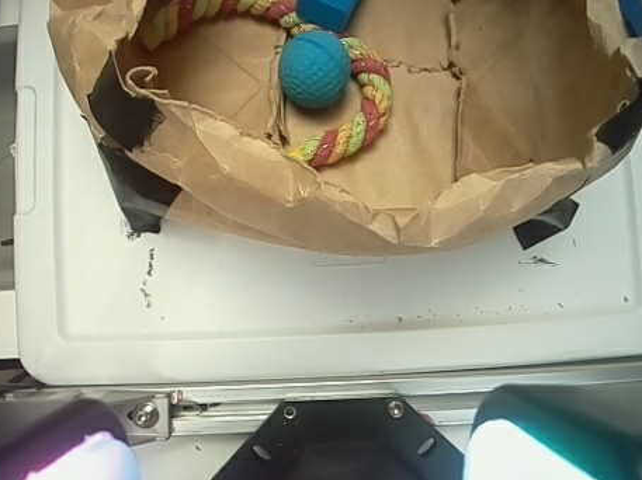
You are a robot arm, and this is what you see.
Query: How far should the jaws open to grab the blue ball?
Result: I'd estimate 0.038 meters.
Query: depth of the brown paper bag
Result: I'd estimate 0.279 meters.
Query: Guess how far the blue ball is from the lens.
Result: Roughly 0.241 meters.
